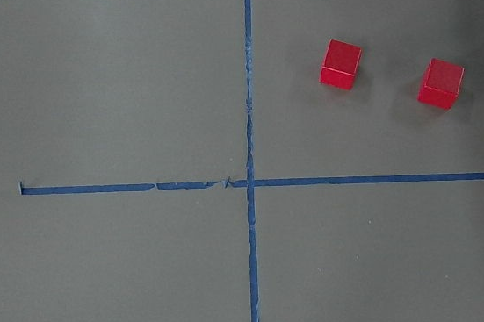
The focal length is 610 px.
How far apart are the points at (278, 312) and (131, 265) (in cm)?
19.9
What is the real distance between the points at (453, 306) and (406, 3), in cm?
46.5
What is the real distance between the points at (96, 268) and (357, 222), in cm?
34.6
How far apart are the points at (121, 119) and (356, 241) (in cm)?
37.1
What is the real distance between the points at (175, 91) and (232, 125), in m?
0.098
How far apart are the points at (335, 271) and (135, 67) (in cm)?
41.3
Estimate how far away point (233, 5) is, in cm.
95.5
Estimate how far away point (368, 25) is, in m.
0.954
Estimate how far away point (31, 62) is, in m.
0.894
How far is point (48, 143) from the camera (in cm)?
84.7
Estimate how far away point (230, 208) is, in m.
0.817
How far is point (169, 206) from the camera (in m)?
0.816
